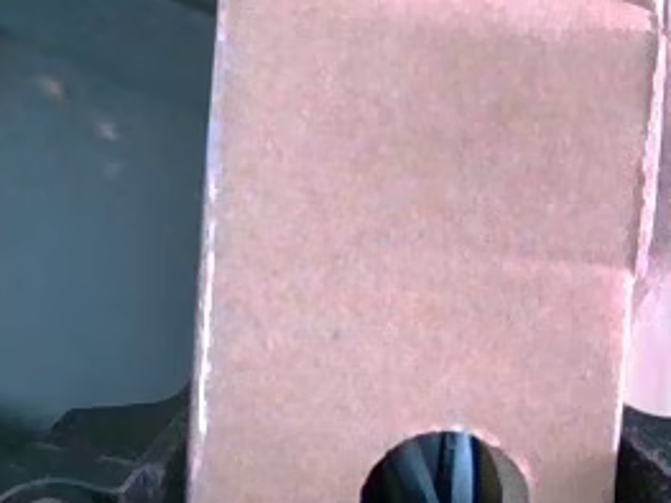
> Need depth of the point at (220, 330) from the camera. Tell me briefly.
The point at (220, 330) sits 13cm from the camera.
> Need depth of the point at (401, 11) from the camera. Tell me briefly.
The point at (401, 11) sits 13cm from the camera.
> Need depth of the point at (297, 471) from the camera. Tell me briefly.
The point at (297, 471) sits 13cm from the camera.
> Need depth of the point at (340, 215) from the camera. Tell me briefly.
The point at (340, 215) sits 13cm from the camera.
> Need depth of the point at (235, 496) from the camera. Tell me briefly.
The point at (235, 496) sits 13cm from the camera.
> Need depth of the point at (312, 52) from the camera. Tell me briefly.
The point at (312, 52) sits 13cm from the camera.
